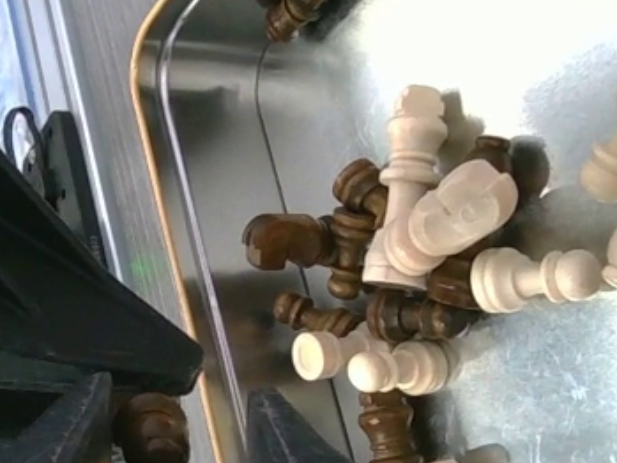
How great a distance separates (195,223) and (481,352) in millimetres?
97

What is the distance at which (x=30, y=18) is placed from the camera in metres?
0.478

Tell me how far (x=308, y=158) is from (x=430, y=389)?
3.60 inches

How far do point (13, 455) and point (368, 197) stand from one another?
15.1cm

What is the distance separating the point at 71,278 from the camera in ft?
0.507

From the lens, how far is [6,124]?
1.615 ft

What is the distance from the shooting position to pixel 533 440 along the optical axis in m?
0.202

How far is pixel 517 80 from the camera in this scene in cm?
20.8

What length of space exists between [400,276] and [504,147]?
4.1cm

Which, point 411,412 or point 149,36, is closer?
point 411,412

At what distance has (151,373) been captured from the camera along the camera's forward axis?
14.8 centimetres

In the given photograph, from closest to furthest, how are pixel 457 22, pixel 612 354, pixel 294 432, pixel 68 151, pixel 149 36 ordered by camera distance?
pixel 294 432 → pixel 612 354 → pixel 457 22 → pixel 149 36 → pixel 68 151

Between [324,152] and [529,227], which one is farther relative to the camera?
[324,152]

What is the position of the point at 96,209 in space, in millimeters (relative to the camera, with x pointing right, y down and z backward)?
(-117, -12, -412)

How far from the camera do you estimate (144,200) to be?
1.213ft

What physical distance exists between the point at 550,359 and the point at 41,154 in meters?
0.332

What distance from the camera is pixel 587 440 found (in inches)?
7.52

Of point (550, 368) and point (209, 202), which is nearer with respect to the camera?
point (550, 368)

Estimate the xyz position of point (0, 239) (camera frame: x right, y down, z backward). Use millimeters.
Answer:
(-64, 1, -153)

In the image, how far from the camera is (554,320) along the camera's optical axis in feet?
0.650

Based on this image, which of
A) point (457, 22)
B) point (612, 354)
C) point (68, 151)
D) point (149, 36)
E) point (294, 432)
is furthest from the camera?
point (68, 151)

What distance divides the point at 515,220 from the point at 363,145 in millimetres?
60

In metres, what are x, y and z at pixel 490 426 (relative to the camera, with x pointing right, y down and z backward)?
(0.048, 0.053, -0.211)
